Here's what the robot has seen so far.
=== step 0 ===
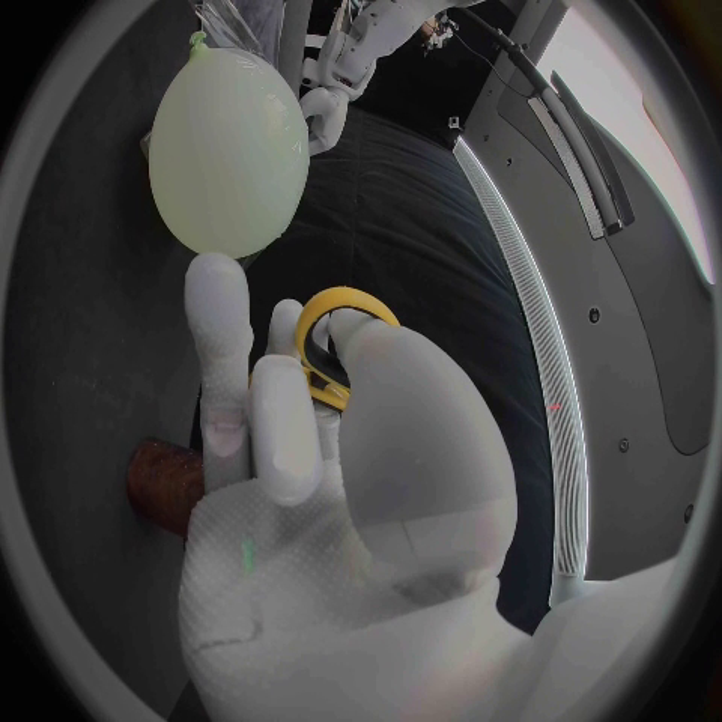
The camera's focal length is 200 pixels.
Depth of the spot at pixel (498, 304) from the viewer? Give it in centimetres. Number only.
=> 112.2
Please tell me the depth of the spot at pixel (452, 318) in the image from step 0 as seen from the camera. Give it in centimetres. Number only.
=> 94.8
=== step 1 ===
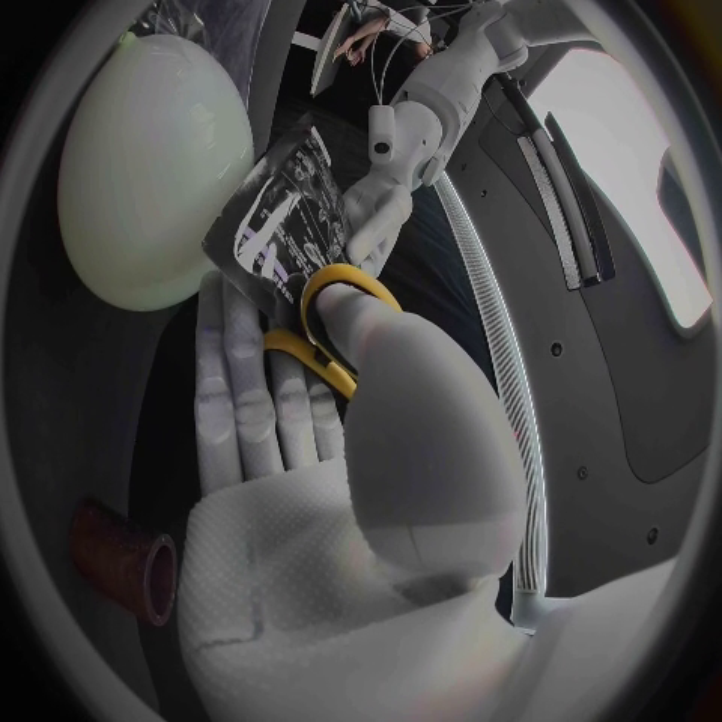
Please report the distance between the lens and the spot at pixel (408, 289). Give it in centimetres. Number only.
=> 110.1
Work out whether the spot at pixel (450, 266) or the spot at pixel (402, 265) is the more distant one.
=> spot at pixel (450, 266)
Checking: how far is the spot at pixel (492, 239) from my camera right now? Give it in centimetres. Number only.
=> 136.9
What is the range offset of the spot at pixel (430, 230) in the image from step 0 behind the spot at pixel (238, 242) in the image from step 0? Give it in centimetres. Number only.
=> 96.9
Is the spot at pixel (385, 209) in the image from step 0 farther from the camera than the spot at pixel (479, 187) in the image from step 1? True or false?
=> False
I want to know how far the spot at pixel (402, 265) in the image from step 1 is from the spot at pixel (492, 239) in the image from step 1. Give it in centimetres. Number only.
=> 98.0
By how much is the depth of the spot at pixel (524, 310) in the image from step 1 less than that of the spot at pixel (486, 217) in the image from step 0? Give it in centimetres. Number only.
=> 38.3
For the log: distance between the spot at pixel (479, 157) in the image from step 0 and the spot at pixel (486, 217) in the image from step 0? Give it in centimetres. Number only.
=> 70.6
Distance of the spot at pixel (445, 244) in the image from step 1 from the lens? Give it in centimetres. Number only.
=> 156.0
